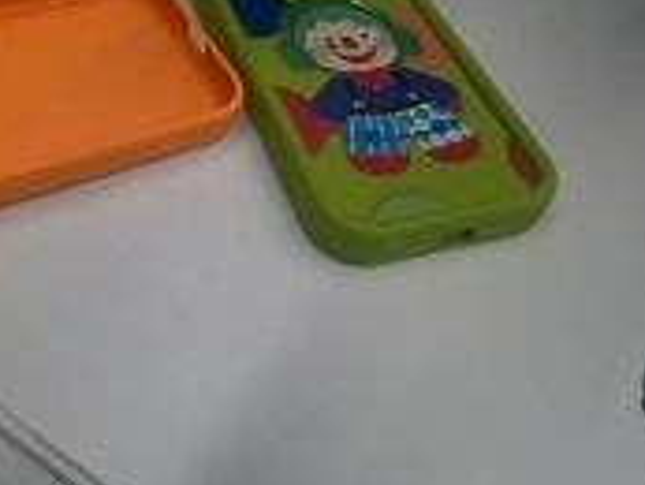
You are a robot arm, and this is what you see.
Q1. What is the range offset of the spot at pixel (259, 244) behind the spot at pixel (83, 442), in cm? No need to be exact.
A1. 4 cm.

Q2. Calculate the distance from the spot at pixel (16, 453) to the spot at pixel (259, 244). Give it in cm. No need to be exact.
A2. 8 cm.

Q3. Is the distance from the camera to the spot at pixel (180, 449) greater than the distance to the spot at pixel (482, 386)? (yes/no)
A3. No.

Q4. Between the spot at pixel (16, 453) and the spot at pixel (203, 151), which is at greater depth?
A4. The spot at pixel (203, 151).

